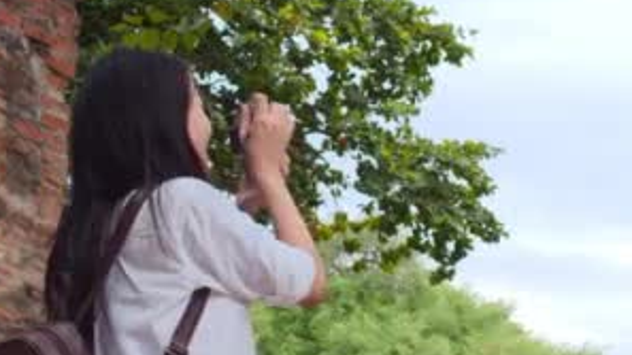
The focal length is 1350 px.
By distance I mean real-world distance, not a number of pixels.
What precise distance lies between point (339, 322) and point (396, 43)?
12064 mm

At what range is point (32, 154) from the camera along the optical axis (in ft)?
22.3

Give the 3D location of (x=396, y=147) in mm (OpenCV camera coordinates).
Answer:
(838, -308, 13934)

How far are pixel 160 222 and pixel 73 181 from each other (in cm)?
24

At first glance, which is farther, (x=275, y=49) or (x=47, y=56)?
(x=275, y=49)

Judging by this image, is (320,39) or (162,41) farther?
(320,39)

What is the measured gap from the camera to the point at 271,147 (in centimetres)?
246

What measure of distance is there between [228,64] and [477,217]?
3.09 metres

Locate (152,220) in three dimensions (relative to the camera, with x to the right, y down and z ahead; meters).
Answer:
(-0.27, 0.07, 2.24)

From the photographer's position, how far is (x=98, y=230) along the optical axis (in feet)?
7.47

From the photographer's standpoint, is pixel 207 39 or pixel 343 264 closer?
pixel 207 39

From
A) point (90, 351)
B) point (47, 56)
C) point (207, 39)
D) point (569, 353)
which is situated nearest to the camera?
point (90, 351)

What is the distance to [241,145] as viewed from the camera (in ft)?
8.18

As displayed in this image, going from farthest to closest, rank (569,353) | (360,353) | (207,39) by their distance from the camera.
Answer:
(569,353) → (360,353) → (207,39)

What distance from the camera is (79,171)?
237 centimetres

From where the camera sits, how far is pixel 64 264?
230cm

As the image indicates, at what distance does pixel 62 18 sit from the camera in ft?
23.4

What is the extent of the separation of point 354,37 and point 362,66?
0.35m

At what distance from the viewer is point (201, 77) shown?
533 inches

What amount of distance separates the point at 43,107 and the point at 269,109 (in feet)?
15.2

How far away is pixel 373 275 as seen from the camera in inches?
1087

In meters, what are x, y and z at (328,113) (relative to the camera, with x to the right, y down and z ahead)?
(0.13, -0.65, 13.76)

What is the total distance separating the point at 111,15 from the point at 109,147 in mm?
10385
